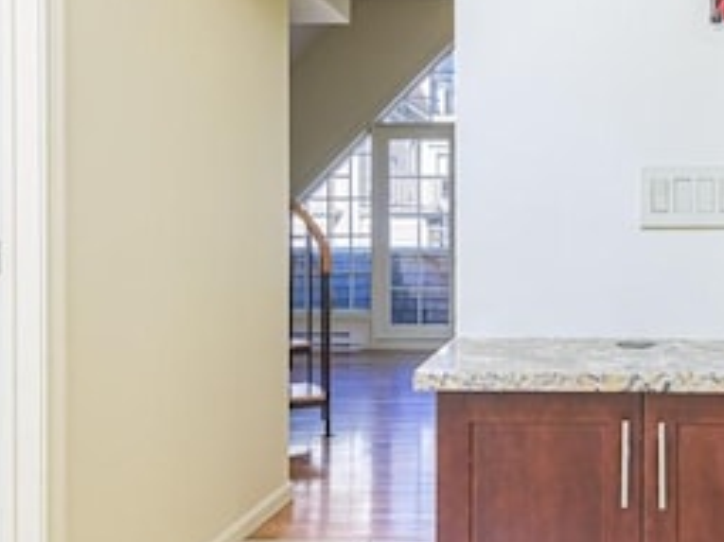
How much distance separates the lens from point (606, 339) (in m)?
1.64

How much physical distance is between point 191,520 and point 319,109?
4.57m

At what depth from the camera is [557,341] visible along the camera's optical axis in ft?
5.34

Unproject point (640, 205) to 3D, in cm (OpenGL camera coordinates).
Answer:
(58, 14, -163)

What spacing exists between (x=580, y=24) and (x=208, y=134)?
1634 millimetres

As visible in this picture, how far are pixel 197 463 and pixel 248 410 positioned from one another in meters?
0.41

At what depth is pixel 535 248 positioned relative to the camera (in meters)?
1.70

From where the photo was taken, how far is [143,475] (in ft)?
8.63

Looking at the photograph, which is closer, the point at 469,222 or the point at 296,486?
the point at 469,222

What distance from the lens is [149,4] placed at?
259 cm

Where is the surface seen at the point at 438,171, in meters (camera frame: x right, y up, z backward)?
(0.77, 0.95, -7.81)

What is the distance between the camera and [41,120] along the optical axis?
2.15 m

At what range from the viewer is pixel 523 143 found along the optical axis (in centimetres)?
170

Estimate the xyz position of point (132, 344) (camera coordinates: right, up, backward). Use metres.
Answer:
(-0.60, -0.20, -2.55)

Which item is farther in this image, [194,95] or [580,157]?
[194,95]

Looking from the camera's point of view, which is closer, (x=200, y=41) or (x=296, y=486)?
(x=200, y=41)

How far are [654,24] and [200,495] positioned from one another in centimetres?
216

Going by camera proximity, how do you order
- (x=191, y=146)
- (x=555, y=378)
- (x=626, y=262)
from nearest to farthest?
1. (x=555, y=378)
2. (x=626, y=262)
3. (x=191, y=146)

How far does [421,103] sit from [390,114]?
31 cm

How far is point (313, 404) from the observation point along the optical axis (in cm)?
461

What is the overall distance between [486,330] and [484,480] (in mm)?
425

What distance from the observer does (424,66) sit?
22.1ft

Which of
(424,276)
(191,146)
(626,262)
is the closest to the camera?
(626,262)
